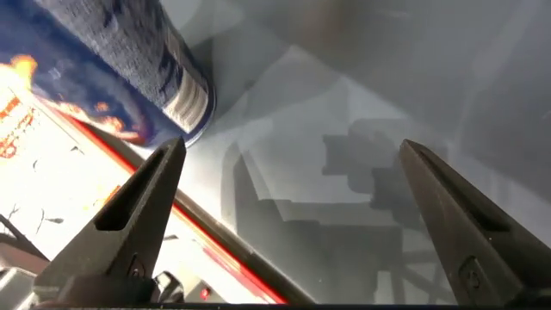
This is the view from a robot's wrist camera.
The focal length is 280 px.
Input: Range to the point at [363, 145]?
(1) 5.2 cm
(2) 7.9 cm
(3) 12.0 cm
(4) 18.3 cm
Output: (4) 18.3 cm
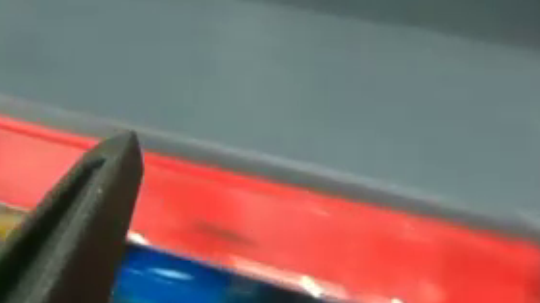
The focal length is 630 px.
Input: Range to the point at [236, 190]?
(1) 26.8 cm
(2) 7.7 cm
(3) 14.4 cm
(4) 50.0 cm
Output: (1) 26.8 cm
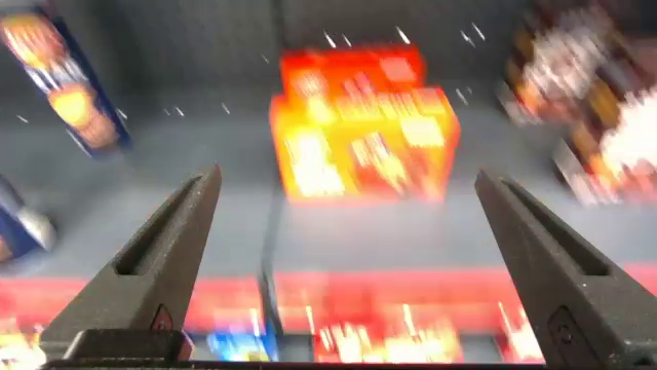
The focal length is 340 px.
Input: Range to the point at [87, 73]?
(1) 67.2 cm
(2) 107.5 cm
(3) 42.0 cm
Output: (3) 42.0 cm
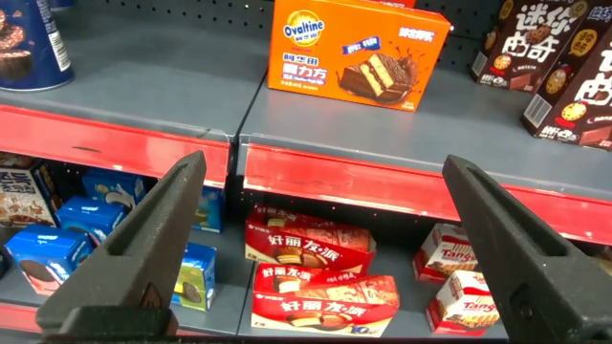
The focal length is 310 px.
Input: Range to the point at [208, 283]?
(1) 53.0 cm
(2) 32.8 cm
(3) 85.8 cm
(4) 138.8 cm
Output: (1) 53.0 cm
